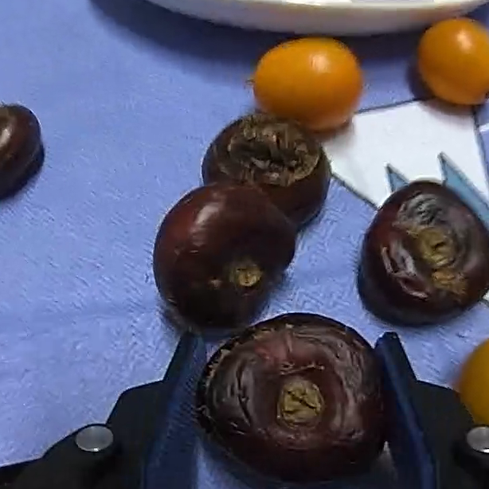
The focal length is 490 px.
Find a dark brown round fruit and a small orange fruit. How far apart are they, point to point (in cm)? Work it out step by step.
Dark brown round fruit: pixel (287, 393), depth: about 10.3 cm
Small orange fruit: pixel (310, 81), depth: about 16.6 cm
Offset across the image: about 8.8 cm
Depth offset = 16.6 - 10.3 = 6.3 cm
Straight-line distance = sqrt(offset across the image^2 + depth offset^2) = sqrt(8.8^2 + 6.3^2) = 10.8 cm
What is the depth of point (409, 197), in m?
0.147
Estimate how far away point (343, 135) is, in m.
0.189
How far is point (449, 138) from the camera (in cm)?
19.2
